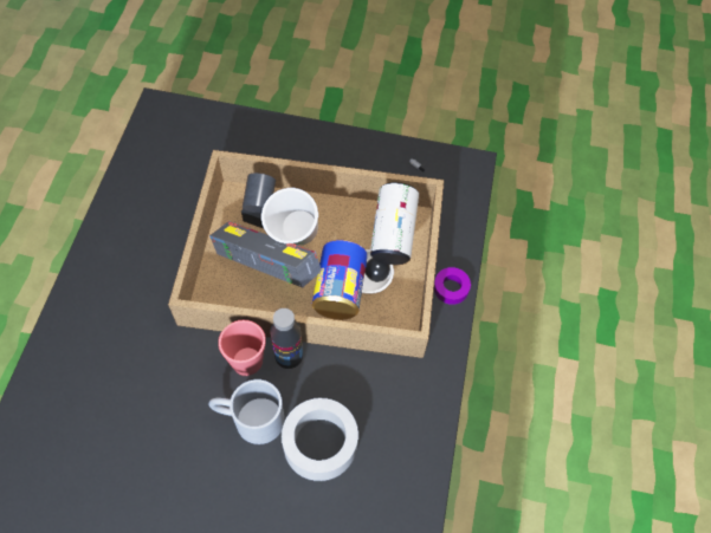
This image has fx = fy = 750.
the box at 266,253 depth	3.8 ft
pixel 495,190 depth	6.9 ft
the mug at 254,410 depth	3.8 ft
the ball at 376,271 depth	4.0 ft
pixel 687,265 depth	6.6 ft
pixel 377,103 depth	7.4 ft
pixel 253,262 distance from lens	3.9 ft
